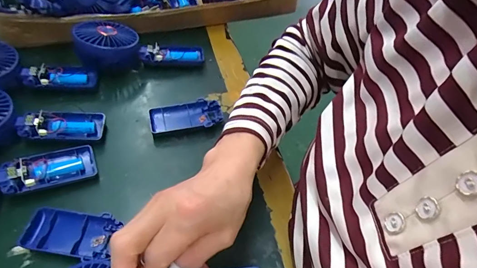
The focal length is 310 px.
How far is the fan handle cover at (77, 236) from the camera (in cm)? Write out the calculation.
Endpoints: (18, 244), (123, 224)
True size ~ 10.6 cm
Size in pixels = sqrt((123 - 18)**2 + (244 - 224)**2) = 107 px
Depth = focal length * true size / size in pixels = 310 * 10.6 / 107 = 30.7 cm
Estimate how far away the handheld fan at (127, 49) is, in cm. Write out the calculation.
Endpoints: (73, 44), (203, 54)
True size ~ 19.4 cm
Size in pixels = sqrt((203 - 73)**2 + (54 - 44)**2) = 130 px
Depth = focal length * true size / size in pixels = 310 * 19.4 / 130 = 46.3 cm
